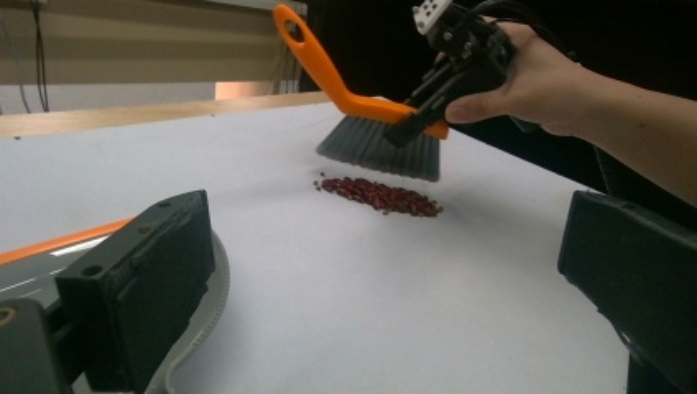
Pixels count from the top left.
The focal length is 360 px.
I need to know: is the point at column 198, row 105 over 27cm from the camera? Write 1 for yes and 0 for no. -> 1
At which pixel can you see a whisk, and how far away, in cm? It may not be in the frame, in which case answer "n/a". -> n/a
